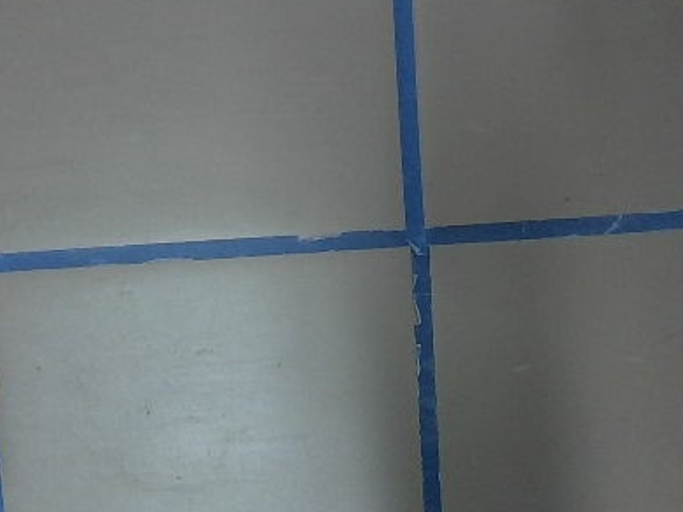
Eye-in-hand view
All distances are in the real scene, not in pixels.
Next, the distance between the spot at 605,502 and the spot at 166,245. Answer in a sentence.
Measured in 3D, the distance from the spot at 605,502 to the spot at 166,245 is 276 millimeters.
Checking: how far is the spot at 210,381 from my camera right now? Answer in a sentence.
The spot at 210,381 sits 437 millimeters from the camera.
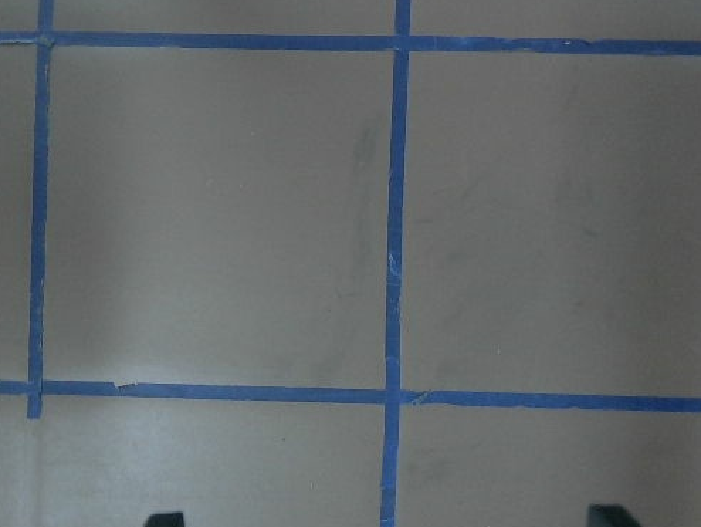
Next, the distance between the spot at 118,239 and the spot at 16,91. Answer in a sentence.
Measured in 3D, the distance from the spot at 118,239 to the spot at 16,91 is 123 millimeters.
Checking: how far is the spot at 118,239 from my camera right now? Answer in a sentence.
The spot at 118,239 sits 450 millimeters from the camera.
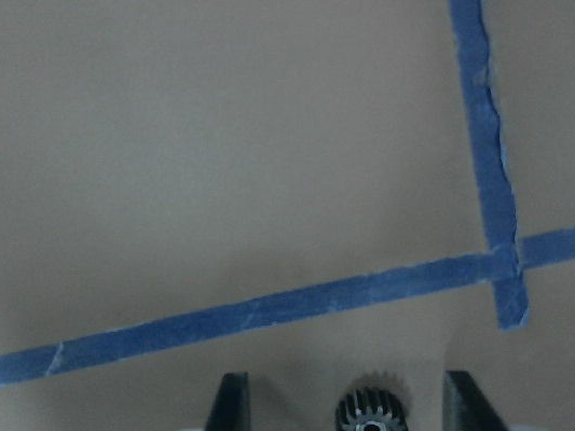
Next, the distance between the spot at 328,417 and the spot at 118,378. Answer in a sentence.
Measured in 3D, the distance from the spot at 328,417 to the spot at 118,378 is 68 millimeters.
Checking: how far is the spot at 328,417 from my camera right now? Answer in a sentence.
The spot at 328,417 sits 160 millimeters from the camera.
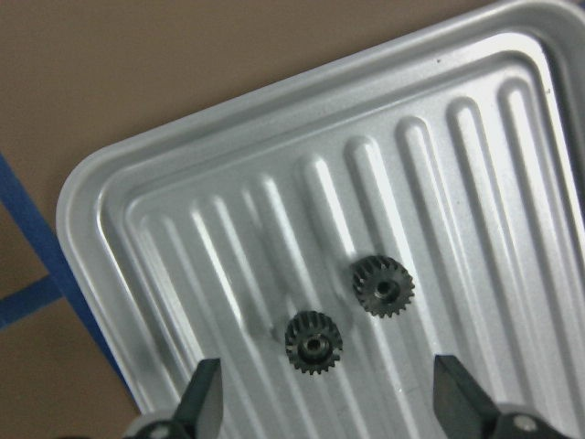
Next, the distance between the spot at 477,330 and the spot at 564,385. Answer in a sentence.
Measured in 3D, the distance from the spot at 477,330 to the spot at 564,385 is 50 millimeters.
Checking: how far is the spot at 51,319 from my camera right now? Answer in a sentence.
The spot at 51,319 sits 168 millimeters from the camera.
